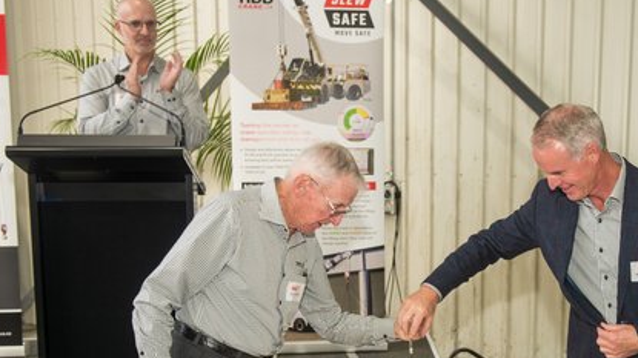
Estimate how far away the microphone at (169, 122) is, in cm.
311.2
